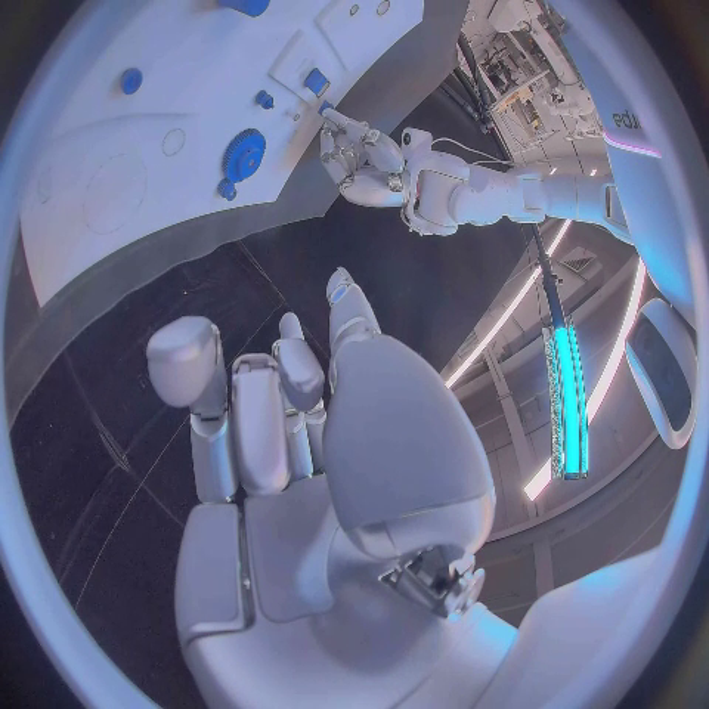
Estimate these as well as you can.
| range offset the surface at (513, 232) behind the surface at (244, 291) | 0.292 m |
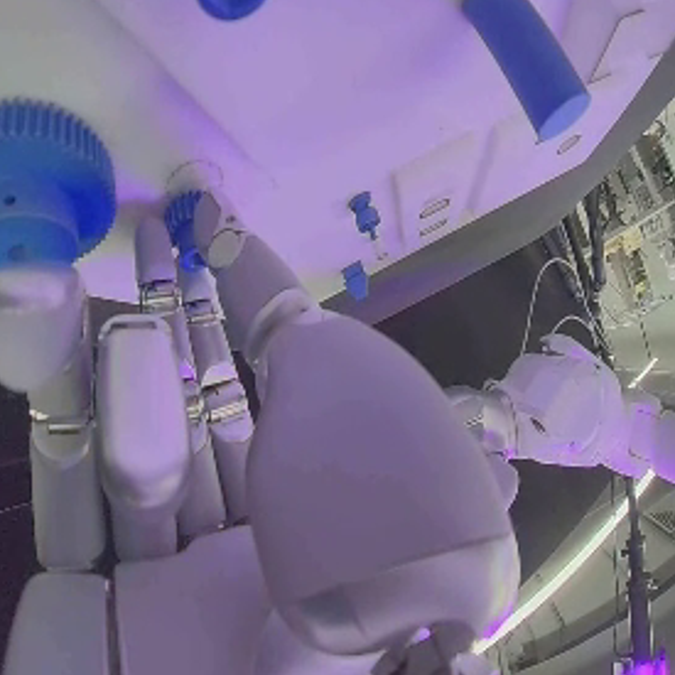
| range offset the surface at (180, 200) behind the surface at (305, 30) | 0.046 m |
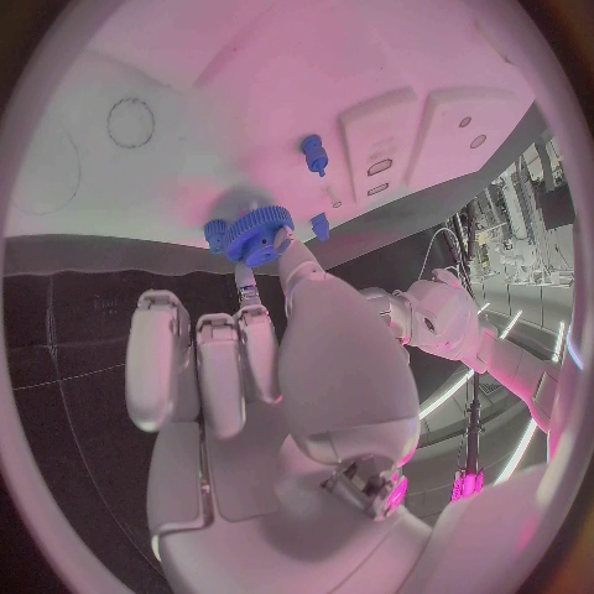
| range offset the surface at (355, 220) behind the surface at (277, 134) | 0.174 m |
